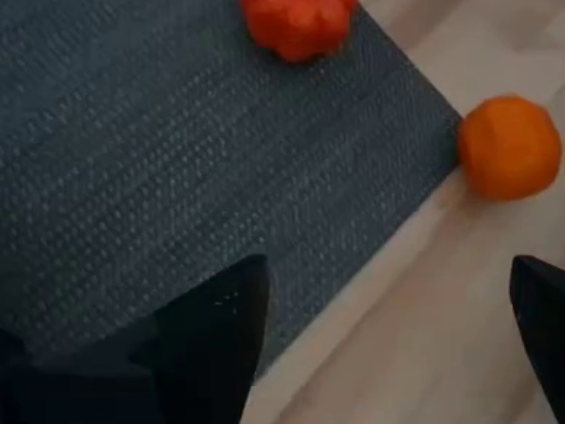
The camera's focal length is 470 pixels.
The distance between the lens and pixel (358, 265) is 33 centimeters.
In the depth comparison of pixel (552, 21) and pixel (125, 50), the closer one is pixel (125, 50).
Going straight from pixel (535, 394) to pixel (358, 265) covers 17 centimeters.
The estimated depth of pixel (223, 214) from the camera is 32 centimeters.
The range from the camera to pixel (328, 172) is 33 centimeters.
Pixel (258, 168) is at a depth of 32 centimeters.
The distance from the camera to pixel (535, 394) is 33 centimeters.
